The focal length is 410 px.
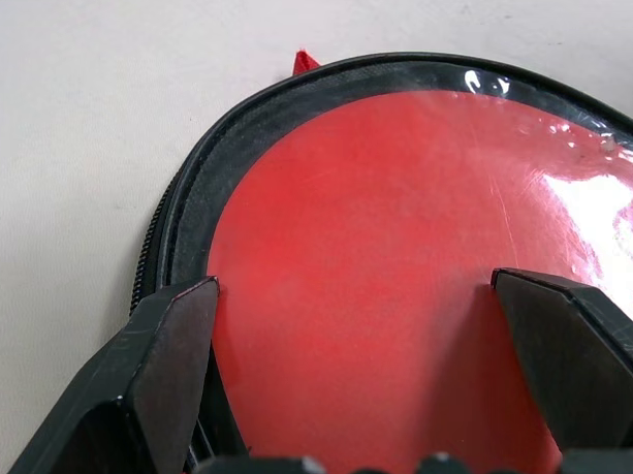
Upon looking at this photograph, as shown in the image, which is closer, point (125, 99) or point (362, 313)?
point (362, 313)

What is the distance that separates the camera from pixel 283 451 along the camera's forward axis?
3.35 inches

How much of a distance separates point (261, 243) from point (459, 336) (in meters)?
0.057

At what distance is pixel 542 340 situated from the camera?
83mm

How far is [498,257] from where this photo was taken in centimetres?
11.7

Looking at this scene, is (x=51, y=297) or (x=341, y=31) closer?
(x=51, y=297)

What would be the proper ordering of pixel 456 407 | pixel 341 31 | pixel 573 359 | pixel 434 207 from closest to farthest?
pixel 573 359 → pixel 456 407 → pixel 434 207 → pixel 341 31

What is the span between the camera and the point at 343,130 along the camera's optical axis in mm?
135

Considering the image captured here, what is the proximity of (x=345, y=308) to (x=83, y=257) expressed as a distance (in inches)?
3.07

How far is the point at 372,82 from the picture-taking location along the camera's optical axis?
0.145 metres

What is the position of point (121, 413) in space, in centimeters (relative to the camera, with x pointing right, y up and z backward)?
(-2.8, -2.5, -5.7)

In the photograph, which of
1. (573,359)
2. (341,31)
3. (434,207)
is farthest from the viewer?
(341,31)

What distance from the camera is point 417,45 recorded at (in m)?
0.197

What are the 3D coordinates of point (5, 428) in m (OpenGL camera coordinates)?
(-0.071, -0.044, -0.091)

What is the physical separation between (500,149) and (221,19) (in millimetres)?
141

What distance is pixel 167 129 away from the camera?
150 mm

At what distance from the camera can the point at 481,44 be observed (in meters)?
0.200

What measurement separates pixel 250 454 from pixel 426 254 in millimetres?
69

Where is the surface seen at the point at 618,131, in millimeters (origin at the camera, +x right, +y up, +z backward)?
(108, 38, -145)

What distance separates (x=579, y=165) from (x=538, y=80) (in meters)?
0.039

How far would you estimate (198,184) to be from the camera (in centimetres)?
11.3

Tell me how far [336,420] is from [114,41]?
0.588 ft

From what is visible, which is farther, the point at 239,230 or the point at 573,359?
the point at 239,230
